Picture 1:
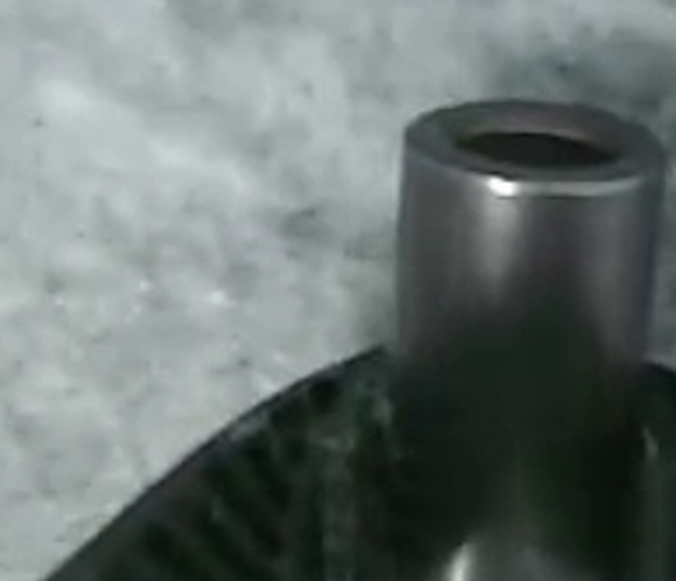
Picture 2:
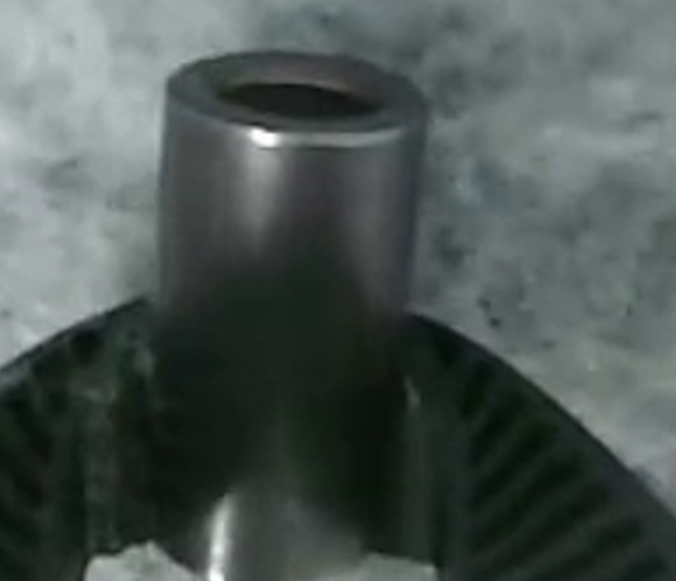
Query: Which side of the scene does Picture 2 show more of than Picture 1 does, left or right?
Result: Right.
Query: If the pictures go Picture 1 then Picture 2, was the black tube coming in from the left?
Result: No.
